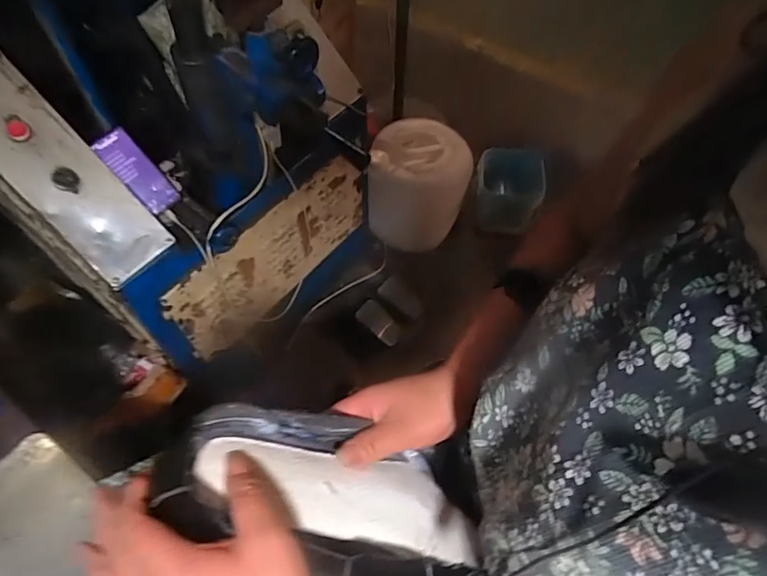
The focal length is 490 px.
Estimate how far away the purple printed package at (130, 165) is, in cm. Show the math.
Endpoints: (104, 135), (170, 206)
Actual size: about 17.5 cm
Apparent size = sqrt((170 - 104)^2 + (206 - 135)^2) = 97 px
Distance from the camera = focal length * actual size / apparent size = 490 * 17.5 / 97 = 88.4 cm
